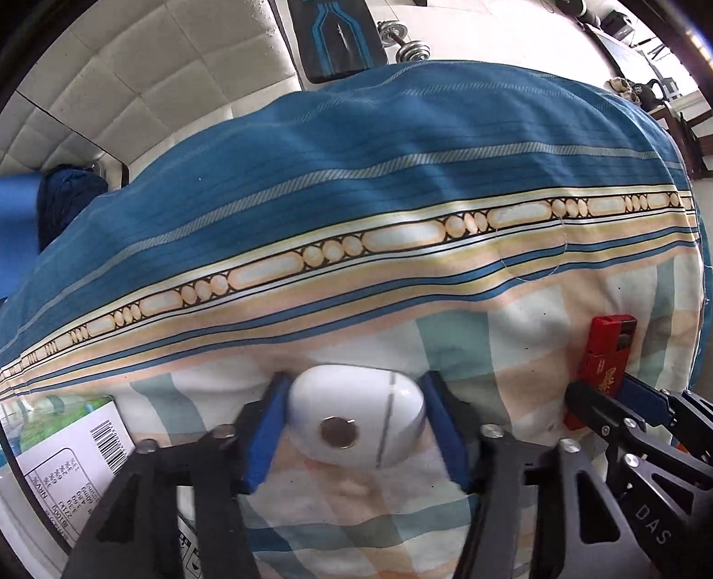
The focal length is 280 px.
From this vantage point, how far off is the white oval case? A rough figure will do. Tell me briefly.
It's 91 millimetres away.
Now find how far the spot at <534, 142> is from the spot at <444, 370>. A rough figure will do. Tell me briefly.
That's roughly 102 millimetres.
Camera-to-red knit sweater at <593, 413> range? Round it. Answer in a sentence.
The camera can't see the red knit sweater from here.
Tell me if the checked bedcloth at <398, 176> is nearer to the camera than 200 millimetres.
yep
